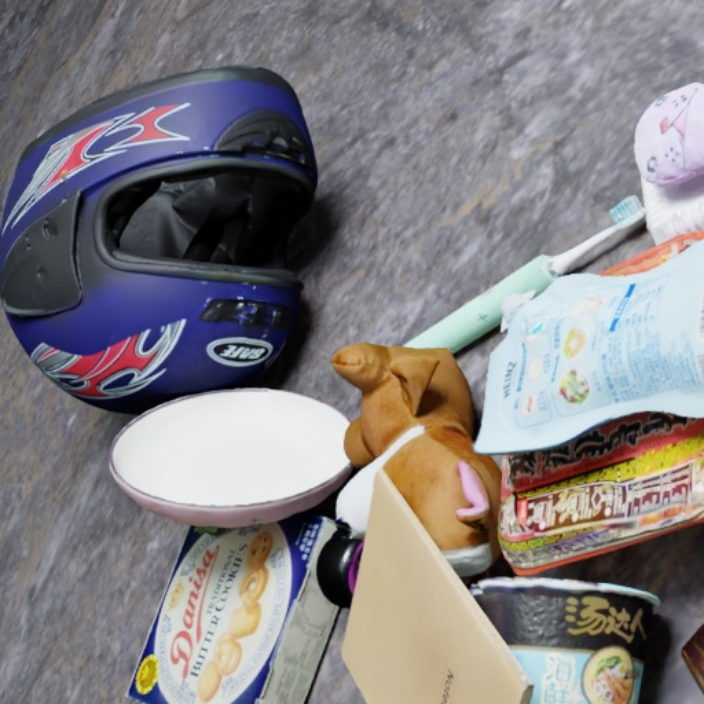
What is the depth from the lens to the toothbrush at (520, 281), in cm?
90.5
